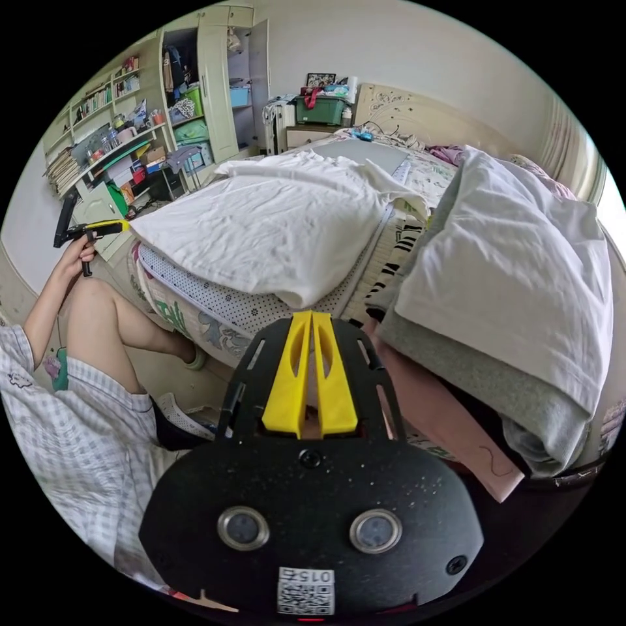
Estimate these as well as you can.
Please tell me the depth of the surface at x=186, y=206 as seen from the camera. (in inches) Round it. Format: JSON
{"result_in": 20}
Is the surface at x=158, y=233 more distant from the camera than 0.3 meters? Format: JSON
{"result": true}
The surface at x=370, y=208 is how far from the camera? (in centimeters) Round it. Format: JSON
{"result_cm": 49}
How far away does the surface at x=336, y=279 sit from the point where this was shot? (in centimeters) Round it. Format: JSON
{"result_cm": 38}
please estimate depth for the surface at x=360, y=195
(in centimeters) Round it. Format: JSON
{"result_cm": 51}
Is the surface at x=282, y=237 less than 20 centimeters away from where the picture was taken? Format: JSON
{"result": false}
